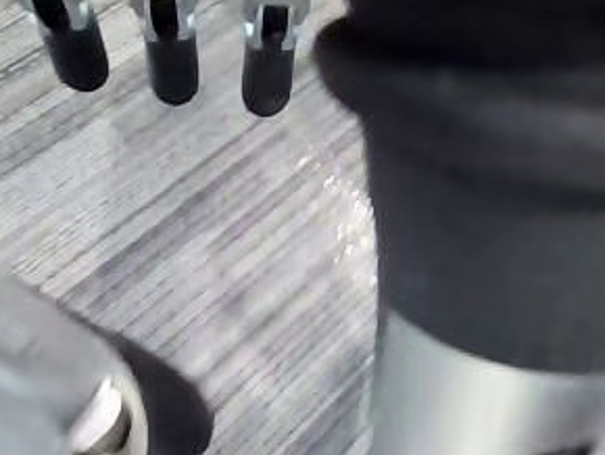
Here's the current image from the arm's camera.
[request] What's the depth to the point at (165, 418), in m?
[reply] 0.428 m
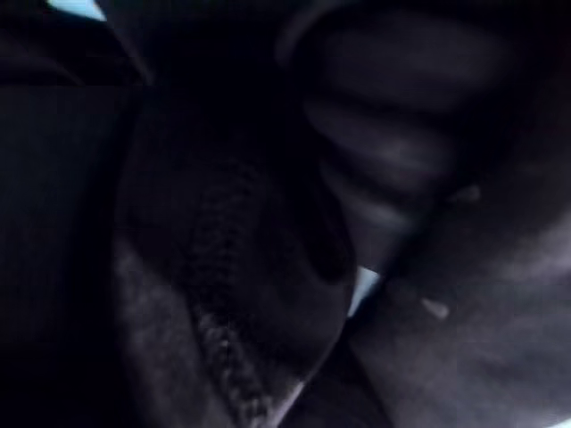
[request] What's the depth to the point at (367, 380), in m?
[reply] 0.072 m
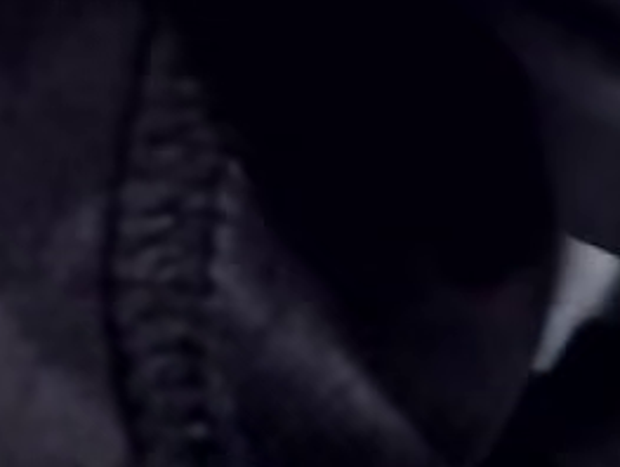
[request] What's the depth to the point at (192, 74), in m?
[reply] 0.062 m
